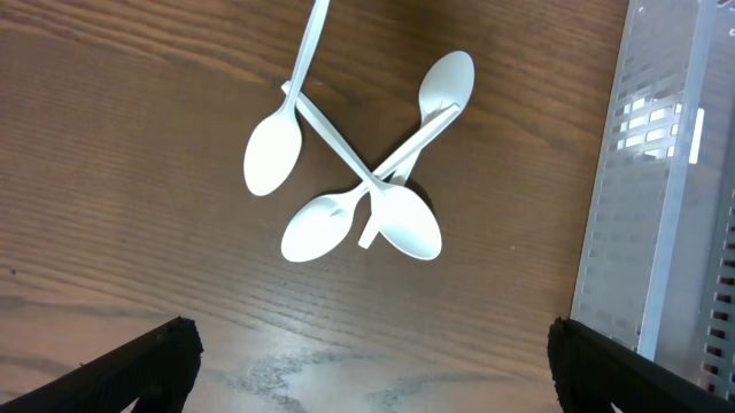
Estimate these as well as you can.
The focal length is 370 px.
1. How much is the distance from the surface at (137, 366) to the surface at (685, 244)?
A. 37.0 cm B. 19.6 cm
A
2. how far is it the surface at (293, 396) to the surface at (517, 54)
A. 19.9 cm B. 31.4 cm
B
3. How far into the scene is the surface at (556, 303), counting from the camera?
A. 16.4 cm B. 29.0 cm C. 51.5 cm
B
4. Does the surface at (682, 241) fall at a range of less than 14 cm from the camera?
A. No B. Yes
A
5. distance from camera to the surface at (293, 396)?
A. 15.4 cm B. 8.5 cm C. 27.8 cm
C
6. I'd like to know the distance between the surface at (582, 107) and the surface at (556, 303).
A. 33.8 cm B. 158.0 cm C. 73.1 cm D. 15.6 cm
D
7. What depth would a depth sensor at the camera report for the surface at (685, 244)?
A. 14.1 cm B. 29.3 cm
B
